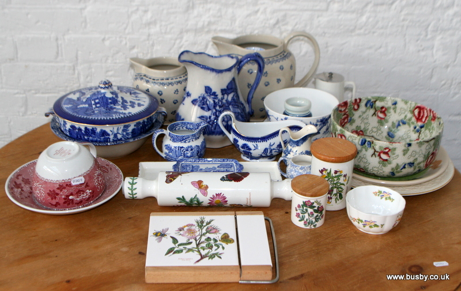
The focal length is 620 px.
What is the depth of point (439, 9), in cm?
190.8
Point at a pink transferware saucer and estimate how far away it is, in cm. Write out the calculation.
Location: (25, 188)
Endpoints: (6, 191), (122, 182)
Size in pixels = sqrt((122 - 6)^2 + (191 - 182)^2) = 116 px
Real size ≈ 25.2 cm
Distance from the camera = focal length * real size / size in pixels = 620 * 25.2 / 116 = 134.7 cm
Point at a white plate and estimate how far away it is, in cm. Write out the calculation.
Location: (248, 167)
Endpoints: (139, 169), (278, 169)
Size in pixels = 278 - 139 = 139 px
Real size ≈ 32.3 cm
Distance from the camera = focal length * real size / size in pixels = 620 * 32.3 / 139 = 144.1 cm
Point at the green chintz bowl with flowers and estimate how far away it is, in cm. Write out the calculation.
Location: (389, 135)
Endpoints: (331, 118), (438, 147)
Size in pixels = sqrt((438 - 331)^2 + (147 - 118)^2) = 111 px
Real size ≈ 26.1 cm
Distance from the camera = focal length * real size / size in pixels = 620 * 26.1 / 111 = 145.8 cm
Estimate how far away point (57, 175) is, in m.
1.25
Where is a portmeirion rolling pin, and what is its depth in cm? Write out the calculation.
Location: (208, 189)
Endpoints: (123, 188), (291, 190)
Size in pixels = sqrt((291 - 123)^2 + (190 - 188)^2) = 168 px
Real size ≈ 35.7 cm
Distance from the camera = focal length * real size / size in pixels = 620 * 35.7 / 168 = 131.8 cm
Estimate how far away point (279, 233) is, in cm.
126.2
